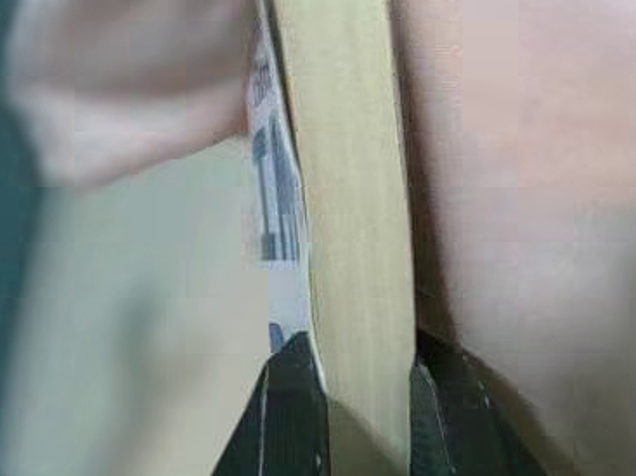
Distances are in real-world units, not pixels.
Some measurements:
The segment joining the point at column 572, row 334 and the point at column 338, row 161 has a length of 35 millimeters.
The segment joining the point at column 446, row 371 and the point at column 588, row 127 has a length of 33 millimeters.
The distance from the camera to the point at column 338, row 161 is 87 millimeters.
The real-world distance between the point at column 572, row 172 and the point at column 335, row 291 is approximately 32 millimeters.
The depth of the point at column 446, row 371 is 83 millimeters.
The point at column 588, row 127 sits 84 millimeters from the camera.
The depth of the point at column 572, row 334 is 85 millimeters.
The range from the camera to the point at column 352, row 414 is 86 millimeters.
